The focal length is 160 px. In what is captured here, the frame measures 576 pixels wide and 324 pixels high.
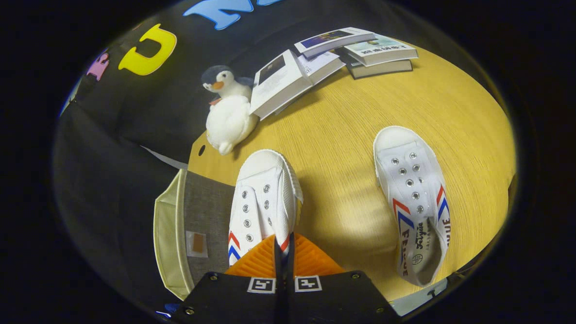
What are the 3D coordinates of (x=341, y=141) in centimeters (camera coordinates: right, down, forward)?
(9.5, -4.4, 27.3)

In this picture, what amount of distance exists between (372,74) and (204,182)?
1.400ft

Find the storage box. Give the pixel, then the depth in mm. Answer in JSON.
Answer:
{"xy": [197, 230], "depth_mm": 173}

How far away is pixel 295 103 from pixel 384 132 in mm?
252

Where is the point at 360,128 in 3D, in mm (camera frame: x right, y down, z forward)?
(129, -70, 258)

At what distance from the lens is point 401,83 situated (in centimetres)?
22.7

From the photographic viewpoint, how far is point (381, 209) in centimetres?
19.3

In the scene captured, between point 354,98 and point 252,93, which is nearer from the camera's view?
point 354,98

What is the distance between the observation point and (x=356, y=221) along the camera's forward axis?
0.680 ft

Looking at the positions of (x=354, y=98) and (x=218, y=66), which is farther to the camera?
(x=218, y=66)

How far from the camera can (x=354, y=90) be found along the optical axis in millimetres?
294

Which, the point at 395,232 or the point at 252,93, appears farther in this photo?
the point at 252,93

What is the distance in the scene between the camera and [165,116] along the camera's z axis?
0.636 m

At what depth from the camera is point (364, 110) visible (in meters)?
0.263

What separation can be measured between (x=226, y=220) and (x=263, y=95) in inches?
12.87

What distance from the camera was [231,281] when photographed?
5.7cm

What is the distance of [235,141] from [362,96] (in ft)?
1.090

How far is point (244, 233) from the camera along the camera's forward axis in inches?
5.39
